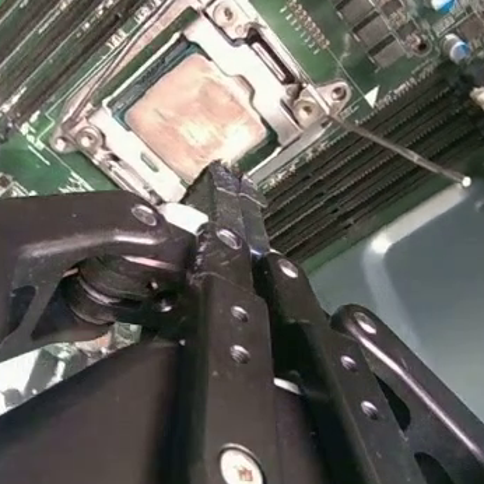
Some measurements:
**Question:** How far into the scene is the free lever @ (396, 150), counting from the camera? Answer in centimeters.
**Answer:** approx. 21.7 cm

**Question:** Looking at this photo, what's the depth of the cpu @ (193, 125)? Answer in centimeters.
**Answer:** approx. 20.9 cm

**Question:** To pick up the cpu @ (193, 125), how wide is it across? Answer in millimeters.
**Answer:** approx. 43 mm

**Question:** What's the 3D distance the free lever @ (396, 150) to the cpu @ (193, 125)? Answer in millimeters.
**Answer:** approx. 80 mm

